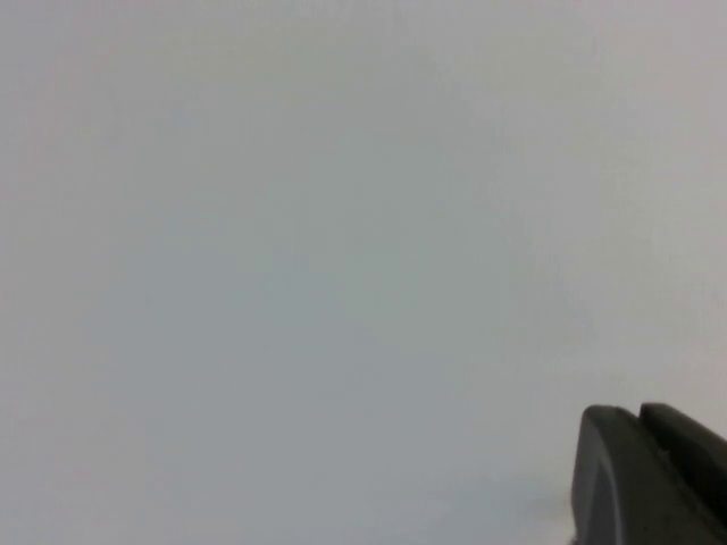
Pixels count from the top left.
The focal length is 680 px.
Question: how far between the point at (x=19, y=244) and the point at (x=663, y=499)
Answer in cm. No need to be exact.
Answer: approx. 55 centimetres

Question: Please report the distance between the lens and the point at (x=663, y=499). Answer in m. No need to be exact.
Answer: approx. 0.08 metres

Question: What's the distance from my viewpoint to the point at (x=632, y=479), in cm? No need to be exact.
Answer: approx. 9 centimetres

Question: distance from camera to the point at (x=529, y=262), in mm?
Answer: approx. 505 millimetres

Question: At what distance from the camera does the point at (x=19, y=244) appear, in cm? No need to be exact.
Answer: approx. 54 centimetres

